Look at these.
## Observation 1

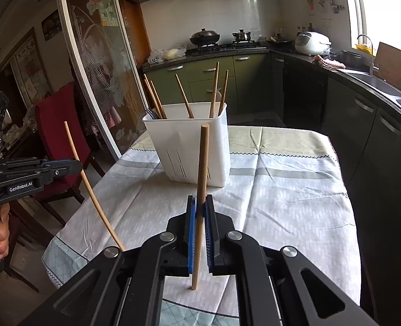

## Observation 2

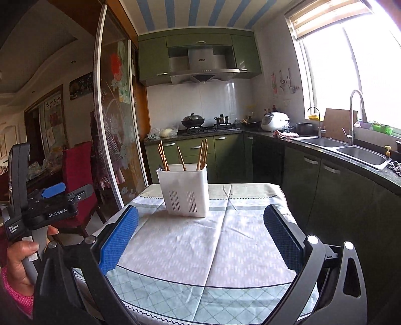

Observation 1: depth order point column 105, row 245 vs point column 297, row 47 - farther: Point column 297, row 47.
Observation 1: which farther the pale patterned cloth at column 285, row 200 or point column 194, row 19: Point column 194, row 19.
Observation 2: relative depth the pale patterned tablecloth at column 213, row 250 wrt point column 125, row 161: -94.2 centimetres.
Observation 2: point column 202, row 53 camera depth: 177.9 centimetres.
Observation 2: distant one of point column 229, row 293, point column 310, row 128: Point column 310, row 128.
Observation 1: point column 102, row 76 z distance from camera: 85.6 centimetres.
